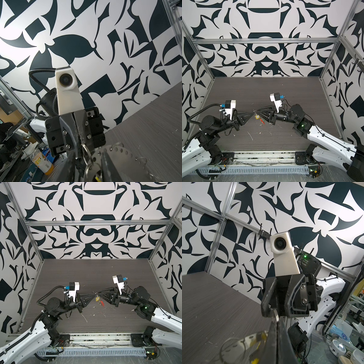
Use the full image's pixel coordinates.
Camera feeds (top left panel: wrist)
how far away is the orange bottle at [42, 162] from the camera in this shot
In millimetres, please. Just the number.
678
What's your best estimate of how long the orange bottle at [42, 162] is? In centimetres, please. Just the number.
16.7
